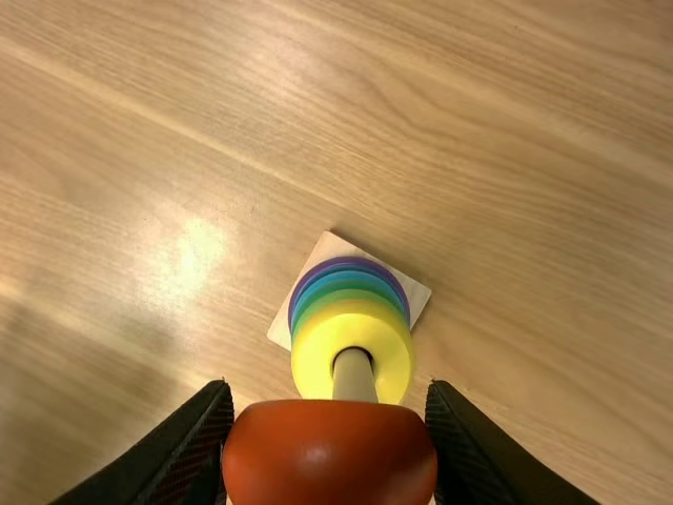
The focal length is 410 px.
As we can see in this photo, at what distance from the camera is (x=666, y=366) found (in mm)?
288

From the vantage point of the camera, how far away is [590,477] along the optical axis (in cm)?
29.4

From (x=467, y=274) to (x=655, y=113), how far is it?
0.557ft

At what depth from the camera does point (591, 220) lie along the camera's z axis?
28.4 centimetres

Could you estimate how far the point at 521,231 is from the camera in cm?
28.6

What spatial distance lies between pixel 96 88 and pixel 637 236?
400 mm

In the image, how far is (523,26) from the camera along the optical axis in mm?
279

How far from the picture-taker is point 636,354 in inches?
11.36

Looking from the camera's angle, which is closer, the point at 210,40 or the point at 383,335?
the point at 383,335

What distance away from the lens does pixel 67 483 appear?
0.054 metres

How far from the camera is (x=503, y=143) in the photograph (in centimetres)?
28.4

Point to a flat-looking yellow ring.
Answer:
(315,363)

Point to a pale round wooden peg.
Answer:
(355, 377)

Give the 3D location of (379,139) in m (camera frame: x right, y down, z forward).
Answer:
(0.035, -0.081, 0.287)

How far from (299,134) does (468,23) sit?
5.50 inches

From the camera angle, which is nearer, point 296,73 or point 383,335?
point 383,335

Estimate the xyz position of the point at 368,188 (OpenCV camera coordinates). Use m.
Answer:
(0.027, -0.046, 0.289)

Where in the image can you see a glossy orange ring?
(329, 453)

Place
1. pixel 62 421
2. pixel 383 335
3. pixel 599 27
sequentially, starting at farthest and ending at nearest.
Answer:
pixel 62 421 > pixel 599 27 > pixel 383 335

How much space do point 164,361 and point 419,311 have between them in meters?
0.189
